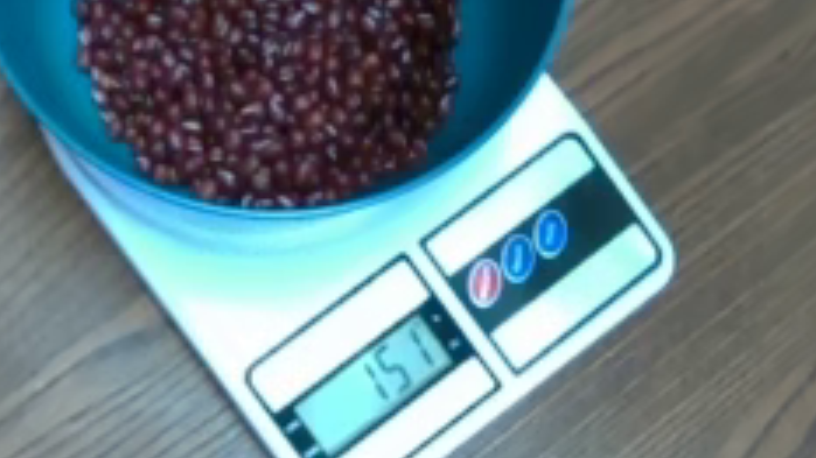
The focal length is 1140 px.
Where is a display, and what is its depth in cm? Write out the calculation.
Position in the image: (372, 382)
Edges: (310, 433), (435, 337)
Size in the image = √((435 - 310)² + (433 - 337)²) = 158 px
Actual size ≈ 5.2 cm
Depth = focal length × actual size / size in the image = 1140 × 5.2 / 158 = 37.5 cm
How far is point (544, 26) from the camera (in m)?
0.315
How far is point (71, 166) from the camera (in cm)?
38.2
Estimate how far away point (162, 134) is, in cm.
34.4
